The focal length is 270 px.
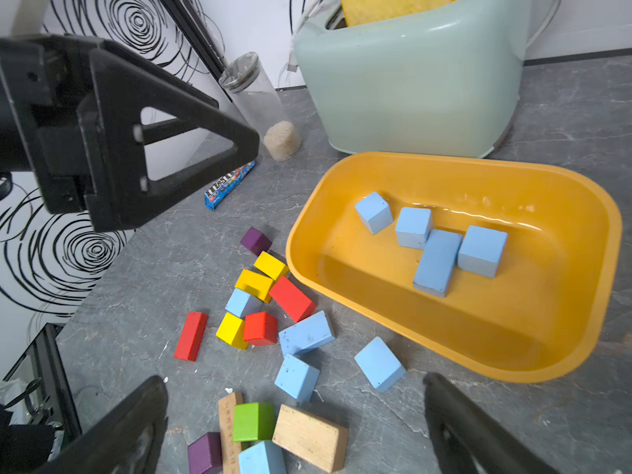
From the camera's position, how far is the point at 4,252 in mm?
482

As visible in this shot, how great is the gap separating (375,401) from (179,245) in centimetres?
42.7

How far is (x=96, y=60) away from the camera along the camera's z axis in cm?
8.7

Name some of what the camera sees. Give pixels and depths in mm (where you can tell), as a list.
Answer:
- yellow blocks (255, 283): 358 mm
- long blue brick (307, 332): 293 mm
- clear jar (251, 94)
- lone cube (379, 363): 237 mm
- green block (254, 421): 253 mm

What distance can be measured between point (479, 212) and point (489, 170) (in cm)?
5.2

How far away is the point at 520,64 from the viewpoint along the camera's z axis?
0.909ft

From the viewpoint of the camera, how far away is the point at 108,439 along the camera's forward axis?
0.205ft

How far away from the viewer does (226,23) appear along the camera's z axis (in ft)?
2.051

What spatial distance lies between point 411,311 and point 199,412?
0.896 ft

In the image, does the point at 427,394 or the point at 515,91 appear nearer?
the point at 427,394

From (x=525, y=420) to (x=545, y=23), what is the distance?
14.48 inches

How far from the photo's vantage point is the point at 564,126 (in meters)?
0.308

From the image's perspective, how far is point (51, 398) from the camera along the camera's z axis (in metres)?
0.419

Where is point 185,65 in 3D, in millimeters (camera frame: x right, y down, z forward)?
(-346, -421, 668)

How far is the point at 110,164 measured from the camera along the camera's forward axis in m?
0.102

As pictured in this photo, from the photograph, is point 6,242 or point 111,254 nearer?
point 6,242

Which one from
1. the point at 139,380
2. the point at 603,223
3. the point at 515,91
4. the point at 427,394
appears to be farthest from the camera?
the point at 139,380

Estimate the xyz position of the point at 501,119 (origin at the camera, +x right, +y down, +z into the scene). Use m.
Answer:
(0.187, -0.112, 0.287)
